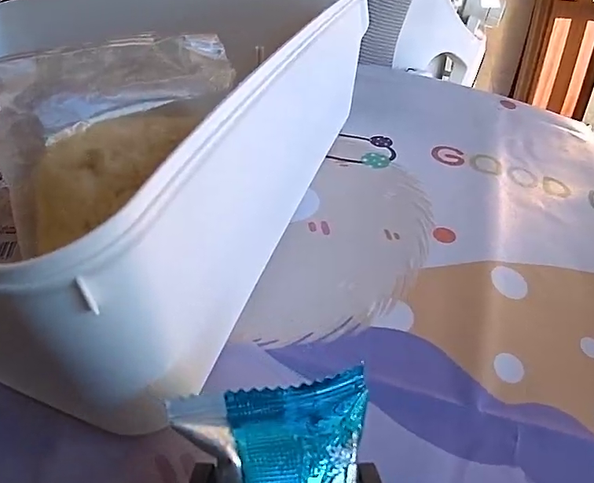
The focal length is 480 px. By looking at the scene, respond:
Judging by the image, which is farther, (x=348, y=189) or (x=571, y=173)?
(x=571, y=173)

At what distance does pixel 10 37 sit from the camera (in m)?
0.321

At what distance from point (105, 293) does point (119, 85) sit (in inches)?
2.19

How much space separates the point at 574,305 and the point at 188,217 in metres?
0.163

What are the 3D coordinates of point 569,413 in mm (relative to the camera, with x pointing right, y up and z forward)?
(98, -56, 143)

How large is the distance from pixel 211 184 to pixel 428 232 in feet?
0.413

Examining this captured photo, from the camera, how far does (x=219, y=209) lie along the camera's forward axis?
122 mm

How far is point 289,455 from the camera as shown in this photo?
3.59 inches

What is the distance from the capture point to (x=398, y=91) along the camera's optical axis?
32.0 centimetres

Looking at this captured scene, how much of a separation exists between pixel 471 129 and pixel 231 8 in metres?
0.164

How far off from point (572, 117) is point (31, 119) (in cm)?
73.8

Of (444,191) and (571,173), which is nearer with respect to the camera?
(444,191)

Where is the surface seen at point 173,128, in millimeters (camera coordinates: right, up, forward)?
(-31, 30, 117)

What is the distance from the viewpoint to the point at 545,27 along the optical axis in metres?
0.571

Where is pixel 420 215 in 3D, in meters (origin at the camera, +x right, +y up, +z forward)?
(0.057, 0.013, 0.218)

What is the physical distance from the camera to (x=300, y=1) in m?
0.256

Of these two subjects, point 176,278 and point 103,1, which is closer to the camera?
point 176,278

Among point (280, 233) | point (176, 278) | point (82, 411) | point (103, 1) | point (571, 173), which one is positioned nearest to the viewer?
point (176, 278)

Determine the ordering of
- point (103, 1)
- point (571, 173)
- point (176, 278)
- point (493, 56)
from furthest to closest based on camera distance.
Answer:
point (493, 56), point (103, 1), point (571, 173), point (176, 278)

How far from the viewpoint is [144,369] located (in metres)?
0.109

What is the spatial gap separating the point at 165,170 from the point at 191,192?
1.3cm

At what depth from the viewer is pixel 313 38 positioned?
0.505 feet

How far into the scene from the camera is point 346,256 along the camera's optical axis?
0.648 feet
